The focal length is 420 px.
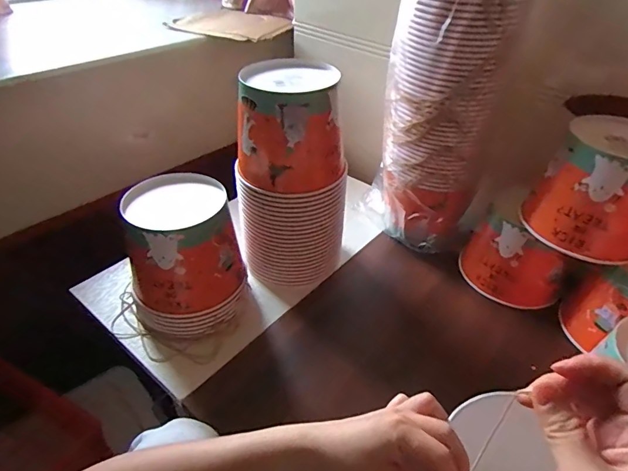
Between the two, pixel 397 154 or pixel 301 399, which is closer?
pixel 301 399

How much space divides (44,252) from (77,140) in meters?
0.247

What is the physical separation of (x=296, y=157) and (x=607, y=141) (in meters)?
0.389

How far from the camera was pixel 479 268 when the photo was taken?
68.1 centimetres

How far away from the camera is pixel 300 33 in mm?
1011

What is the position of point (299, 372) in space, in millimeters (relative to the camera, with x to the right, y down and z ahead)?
(-19, 186, 575)

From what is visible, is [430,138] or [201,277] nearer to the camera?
[201,277]

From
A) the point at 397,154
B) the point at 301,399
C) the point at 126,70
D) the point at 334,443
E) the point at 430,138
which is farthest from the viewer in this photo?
the point at 126,70

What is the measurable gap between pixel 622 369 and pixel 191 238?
0.432 metres

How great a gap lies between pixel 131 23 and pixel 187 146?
54.2cm

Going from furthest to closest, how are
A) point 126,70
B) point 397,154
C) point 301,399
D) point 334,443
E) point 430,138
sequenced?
1. point 126,70
2. point 397,154
3. point 430,138
4. point 301,399
5. point 334,443

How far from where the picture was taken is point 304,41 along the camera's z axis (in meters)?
1.020

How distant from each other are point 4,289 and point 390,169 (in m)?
0.821

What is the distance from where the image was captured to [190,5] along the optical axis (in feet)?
4.758

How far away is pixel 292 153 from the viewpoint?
55.0cm

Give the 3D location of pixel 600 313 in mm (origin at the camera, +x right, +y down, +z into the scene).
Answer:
(386, 105, 573)

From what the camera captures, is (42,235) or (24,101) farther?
(42,235)

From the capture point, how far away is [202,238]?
0.527 metres

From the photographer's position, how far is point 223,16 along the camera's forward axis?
44.78 inches

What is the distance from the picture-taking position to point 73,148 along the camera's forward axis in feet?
2.774

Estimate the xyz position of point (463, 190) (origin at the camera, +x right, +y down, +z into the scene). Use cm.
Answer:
(24.4, -7.3, 69.5)

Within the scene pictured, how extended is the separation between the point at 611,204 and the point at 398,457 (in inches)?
15.98

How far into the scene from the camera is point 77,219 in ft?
2.908
